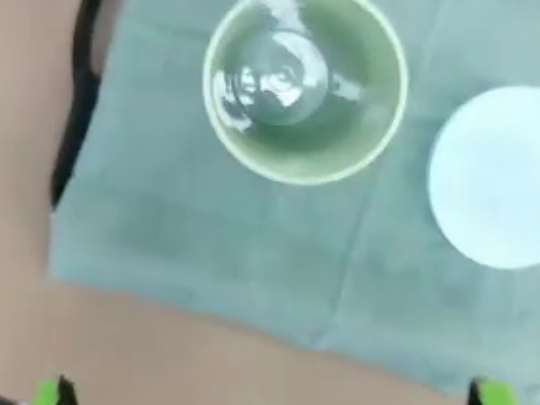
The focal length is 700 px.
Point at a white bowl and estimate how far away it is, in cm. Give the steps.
Location: (515, 153)
Edges: (513, 87), (513, 269)
Apparent size = 269 - 87 = 182 px
Actual size ~ 11.5 cm
Depth = focal length * actual size / apparent size = 700 * 11.5 / 182 = 44.2 cm
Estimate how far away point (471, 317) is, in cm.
48.1
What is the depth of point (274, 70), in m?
0.425
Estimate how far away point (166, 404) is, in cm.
50.1
